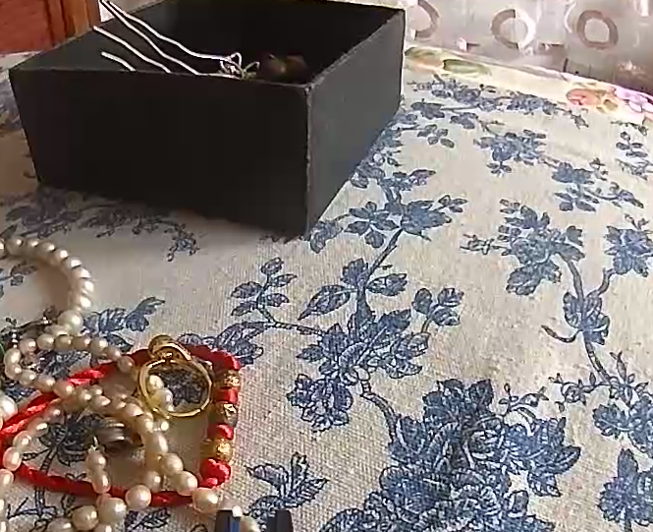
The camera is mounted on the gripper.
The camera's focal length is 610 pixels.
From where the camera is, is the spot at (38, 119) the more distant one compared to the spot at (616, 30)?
No.
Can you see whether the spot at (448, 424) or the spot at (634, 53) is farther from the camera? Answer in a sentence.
The farther one is the spot at (634, 53).
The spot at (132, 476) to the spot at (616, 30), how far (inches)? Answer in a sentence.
My estimate is 84.1 inches.
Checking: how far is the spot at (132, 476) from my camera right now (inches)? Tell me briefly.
Somewhere near 5.2 inches.
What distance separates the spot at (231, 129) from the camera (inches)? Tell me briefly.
Depth: 7.7 inches.
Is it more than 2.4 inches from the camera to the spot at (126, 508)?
Yes.
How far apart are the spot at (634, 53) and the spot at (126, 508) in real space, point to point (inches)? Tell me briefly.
approx 85.1 inches
